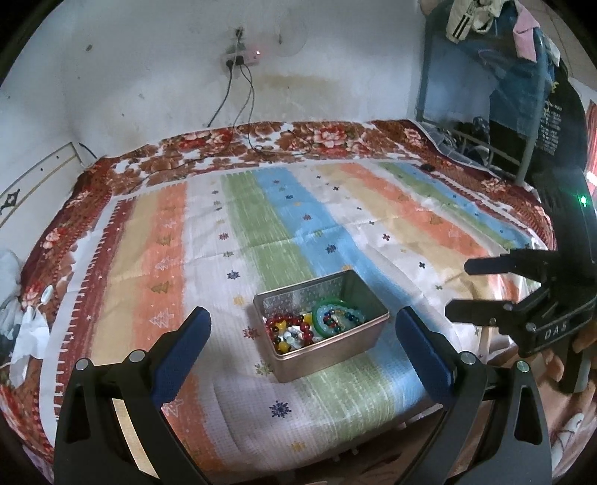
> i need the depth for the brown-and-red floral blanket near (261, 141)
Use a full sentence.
The estimated depth of the brown-and-red floral blanket near (261, 141) from the camera is 96.5cm.
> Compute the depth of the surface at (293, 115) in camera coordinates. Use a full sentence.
The surface at (293, 115) appears at a camera distance of 108.4cm.
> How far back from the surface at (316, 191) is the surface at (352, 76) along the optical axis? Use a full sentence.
Compared with the surface at (316, 191), the surface at (352, 76) is farther from the lens by 38.7cm.
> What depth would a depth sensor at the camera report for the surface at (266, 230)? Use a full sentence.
The z-distance from the camera to the surface at (266, 230) is 48.5cm.
